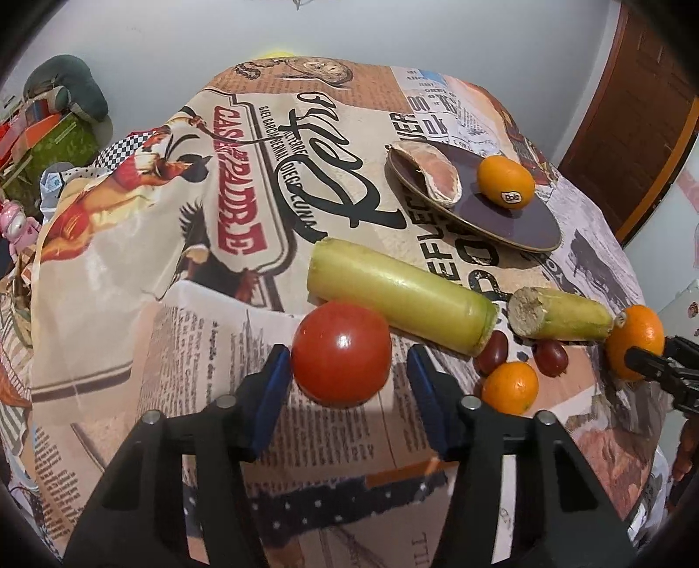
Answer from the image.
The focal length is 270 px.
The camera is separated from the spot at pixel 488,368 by 13 cm.
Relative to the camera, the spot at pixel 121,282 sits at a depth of 13 cm.
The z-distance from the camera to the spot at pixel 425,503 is 9 cm.
